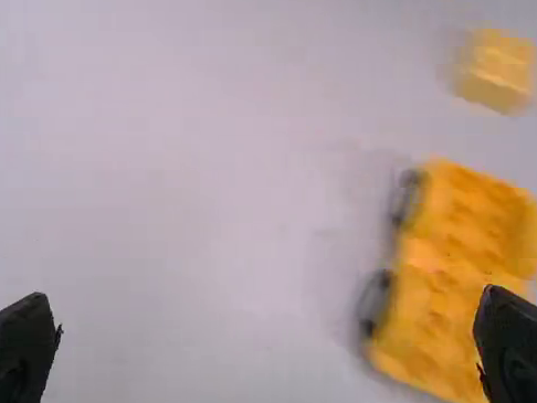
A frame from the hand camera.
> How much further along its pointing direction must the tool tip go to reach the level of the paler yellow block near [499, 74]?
About 14.8 centimetres
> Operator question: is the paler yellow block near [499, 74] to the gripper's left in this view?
No
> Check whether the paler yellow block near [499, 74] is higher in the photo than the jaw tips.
Yes
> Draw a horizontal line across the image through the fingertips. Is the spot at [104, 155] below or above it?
Above
